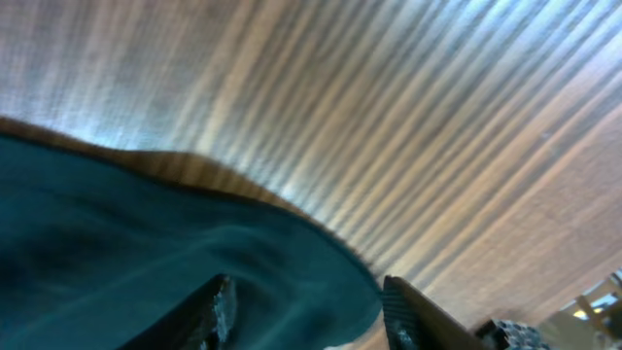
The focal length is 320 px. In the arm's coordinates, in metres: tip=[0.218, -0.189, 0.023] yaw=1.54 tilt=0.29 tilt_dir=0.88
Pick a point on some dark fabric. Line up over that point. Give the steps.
Dark fabric: at (118, 239)
Where the gripper would land: (288, 216)
Error right in the image ≈ -0.059 m
Error up in the image ≈ 0.003 m
Image right, in the arm's axes = (cos(yaw), sin(yaw)) = (cos(1.54), sin(1.54)) = (0.031, 1.000)
Image up, in the arm's axes = (-sin(yaw), cos(yaw)) = (-1.000, 0.031)
Move = error right × image right + error up × image up = -0.059 × (0.031, 1.000) + 0.003 × (-1.000, 0.031) = (-0.005, -0.059) m
New position = tip + move = (0.218, -0.189) + (-0.005, -0.059) = (0.213, -0.248) m
Length of the move = √((-0.005)² + (-0.059)²) = 0.059 m
Lined up already (within 0.02 m)? 0.059 ≥ 0.02, so no
